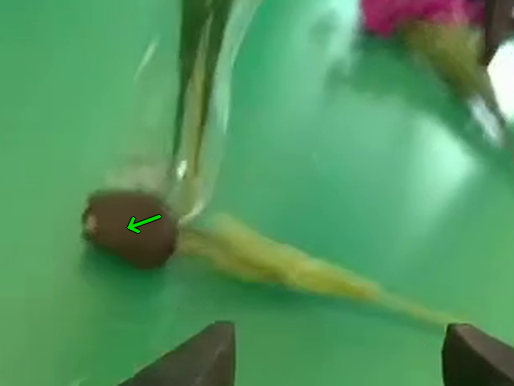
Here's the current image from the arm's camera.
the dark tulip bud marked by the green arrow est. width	5 cm.
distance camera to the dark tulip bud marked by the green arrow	26 cm.
